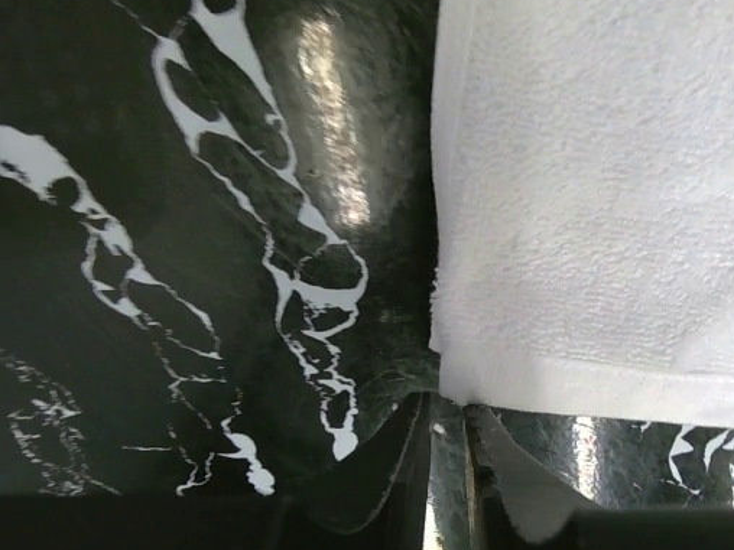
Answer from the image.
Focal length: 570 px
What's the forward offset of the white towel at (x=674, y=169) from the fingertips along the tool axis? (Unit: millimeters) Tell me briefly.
30 millimeters in the pointing direction.
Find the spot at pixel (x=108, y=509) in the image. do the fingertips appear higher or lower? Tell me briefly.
The fingertips are higher in the image.
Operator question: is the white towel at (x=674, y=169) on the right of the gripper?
Yes.
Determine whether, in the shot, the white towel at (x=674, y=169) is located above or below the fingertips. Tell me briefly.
The white towel at (x=674, y=169) appears above the fingertips in the shot.
